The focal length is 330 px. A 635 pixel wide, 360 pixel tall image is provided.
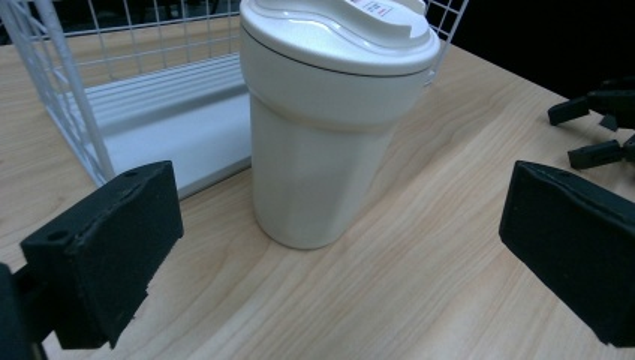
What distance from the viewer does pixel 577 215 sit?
0.063 metres

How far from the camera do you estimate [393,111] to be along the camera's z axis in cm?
14.2

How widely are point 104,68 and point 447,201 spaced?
357 millimetres

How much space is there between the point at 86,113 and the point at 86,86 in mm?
185

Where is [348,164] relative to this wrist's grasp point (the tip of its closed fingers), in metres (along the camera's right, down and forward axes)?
(0.006, -0.010, 0.054)

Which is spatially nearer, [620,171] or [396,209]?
[396,209]

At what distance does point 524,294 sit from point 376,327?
117mm

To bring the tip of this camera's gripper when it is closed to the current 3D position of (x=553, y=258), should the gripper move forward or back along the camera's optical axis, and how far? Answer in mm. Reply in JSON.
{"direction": "back", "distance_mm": 42}

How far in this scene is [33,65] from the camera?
23.2 centimetres

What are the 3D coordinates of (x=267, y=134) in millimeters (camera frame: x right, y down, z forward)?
(-25, -23, 163)

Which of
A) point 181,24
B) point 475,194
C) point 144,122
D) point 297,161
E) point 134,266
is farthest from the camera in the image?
point 181,24

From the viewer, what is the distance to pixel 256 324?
0.599ft

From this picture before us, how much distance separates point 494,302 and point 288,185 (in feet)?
0.536

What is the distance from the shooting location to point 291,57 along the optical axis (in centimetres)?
12.4

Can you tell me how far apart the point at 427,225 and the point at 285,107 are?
0.559ft

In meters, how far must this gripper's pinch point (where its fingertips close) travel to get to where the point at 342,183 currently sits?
0.065

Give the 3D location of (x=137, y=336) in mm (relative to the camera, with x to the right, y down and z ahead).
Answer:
(-94, 81, 168)

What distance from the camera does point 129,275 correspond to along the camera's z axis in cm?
6.4

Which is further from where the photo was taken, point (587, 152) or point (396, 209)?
point (587, 152)

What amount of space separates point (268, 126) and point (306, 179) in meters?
0.034

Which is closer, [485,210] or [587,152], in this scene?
[485,210]

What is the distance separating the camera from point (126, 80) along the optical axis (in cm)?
29.9

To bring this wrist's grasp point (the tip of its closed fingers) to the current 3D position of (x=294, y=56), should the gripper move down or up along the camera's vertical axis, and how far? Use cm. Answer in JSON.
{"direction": "up", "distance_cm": 4.9}

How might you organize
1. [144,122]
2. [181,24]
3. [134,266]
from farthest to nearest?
1. [181,24]
2. [144,122]
3. [134,266]

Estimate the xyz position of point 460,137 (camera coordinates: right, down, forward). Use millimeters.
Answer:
(160, -48, 363)

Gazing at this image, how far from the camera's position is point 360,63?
0.396ft

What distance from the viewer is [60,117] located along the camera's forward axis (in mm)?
249
